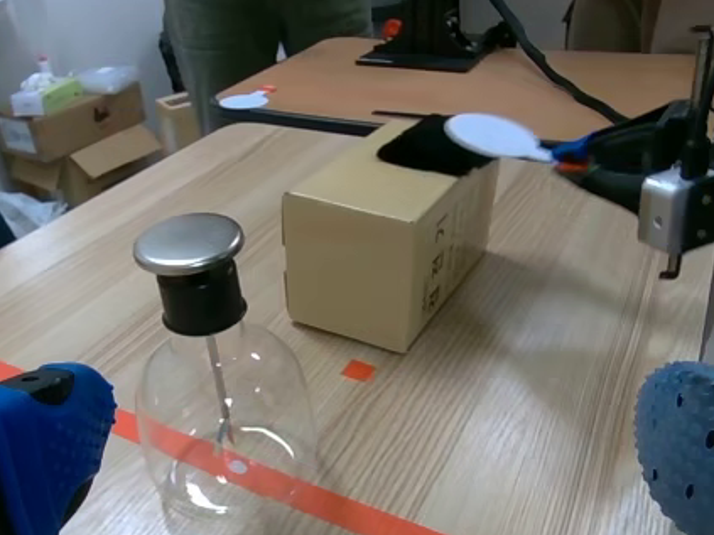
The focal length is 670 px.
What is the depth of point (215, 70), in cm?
128.7
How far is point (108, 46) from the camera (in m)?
2.359
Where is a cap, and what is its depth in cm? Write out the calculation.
Position in the image: (191, 248)
Opposite edges: (188, 215), (191, 335)
Size in the image = sqrt((191 - 188)^2 + (335 - 215)^2) = 120 px
Physical size: about 5.5 cm
Depth = focal length * physical size / size in the image = 670 * 5.5 / 120 = 30.7 cm
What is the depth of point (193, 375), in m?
0.315
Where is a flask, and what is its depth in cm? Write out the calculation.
Position in the image: (221, 392)
Opposite edges: (191, 215), (240, 510)
Size in the image = sqrt((240 - 191)^2 + (510 - 215)^2) = 299 px
Physical size: about 15.3 cm
Depth = focal length * physical size / size in the image = 670 * 15.3 / 299 = 34.3 cm
